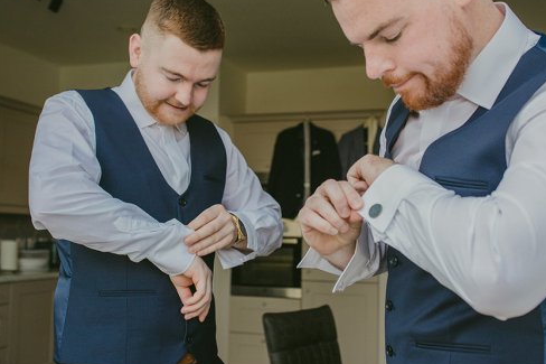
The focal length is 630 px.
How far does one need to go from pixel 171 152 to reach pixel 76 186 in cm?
30

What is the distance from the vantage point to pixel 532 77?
84 cm

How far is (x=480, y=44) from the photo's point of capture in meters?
0.94

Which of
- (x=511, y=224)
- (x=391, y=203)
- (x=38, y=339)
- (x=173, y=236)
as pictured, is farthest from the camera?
(x=38, y=339)

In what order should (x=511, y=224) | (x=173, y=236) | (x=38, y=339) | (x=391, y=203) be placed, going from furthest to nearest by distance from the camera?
(x=38, y=339)
(x=173, y=236)
(x=391, y=203)
(x=511, y=224)

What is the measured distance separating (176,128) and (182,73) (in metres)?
0.20

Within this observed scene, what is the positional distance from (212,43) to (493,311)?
1.05 meters

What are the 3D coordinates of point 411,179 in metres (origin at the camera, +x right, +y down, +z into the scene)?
(0.18, 0.00, 0.79)

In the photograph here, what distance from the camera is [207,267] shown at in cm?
151

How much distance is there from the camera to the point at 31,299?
493 cm

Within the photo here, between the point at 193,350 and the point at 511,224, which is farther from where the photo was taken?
the point at 193,350

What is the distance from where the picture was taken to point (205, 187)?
164 cm

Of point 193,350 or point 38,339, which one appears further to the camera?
point 38,339

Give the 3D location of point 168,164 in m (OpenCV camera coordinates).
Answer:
(-0.26, -0.05, 1.59)

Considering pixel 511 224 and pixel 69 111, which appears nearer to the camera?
pixel 511 224

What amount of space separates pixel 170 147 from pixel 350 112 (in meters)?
4.15

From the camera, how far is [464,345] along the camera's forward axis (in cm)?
89

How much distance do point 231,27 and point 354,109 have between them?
5.18 ft

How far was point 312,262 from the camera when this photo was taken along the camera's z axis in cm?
116

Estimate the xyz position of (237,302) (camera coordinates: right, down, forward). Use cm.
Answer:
(-32, 110, 576)

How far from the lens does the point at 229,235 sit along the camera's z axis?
1517 millimetres

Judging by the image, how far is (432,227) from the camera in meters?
0.72

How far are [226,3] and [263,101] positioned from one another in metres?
2.16
